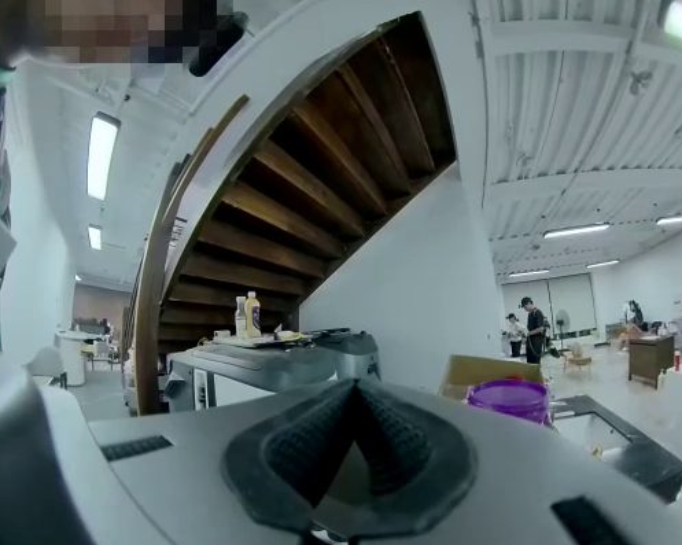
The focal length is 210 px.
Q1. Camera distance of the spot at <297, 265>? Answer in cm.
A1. Approximately 174 cm

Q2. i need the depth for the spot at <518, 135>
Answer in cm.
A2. Approximately 127 cm

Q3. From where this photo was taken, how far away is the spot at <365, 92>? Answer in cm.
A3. Approximately 97 cm

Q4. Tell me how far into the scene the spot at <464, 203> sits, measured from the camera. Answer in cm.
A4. Approximately 157 cm

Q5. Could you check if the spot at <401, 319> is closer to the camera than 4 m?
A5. Yes

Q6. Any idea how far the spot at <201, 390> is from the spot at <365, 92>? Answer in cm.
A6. Approximately 159 cm

